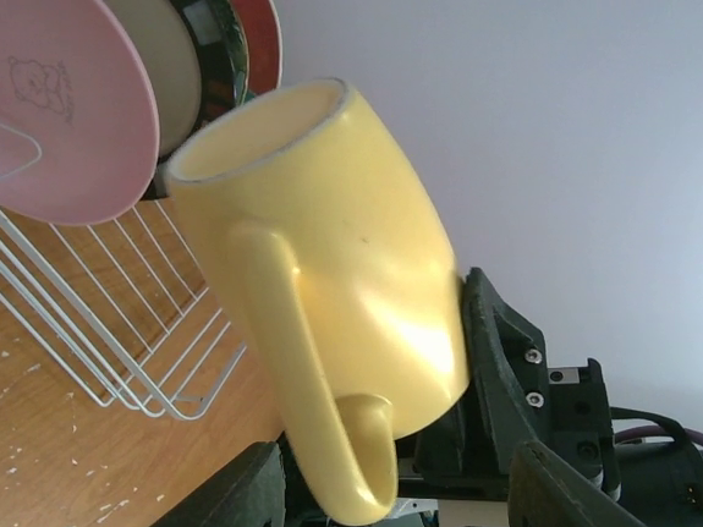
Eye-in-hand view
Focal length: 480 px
If we want the gripper farther from the mug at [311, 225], do we nudge it right or left?
Right
In the picture, would the pink plate at [77, 94] be moved right or left to get to the mug?
Right
Would the fingertips go beyond being level with the pink plate at [77, 94] if the gripper moved 71 cm the way it points? Answer yes or no.
Yes
Looking at the pink plate at [77, 94], would the mug have to come closer to the camera or go farther from it to end up there?
Farther
Does the pink plate at [77, 94] need to move down or up in the image so that it reaches the mug?
Down
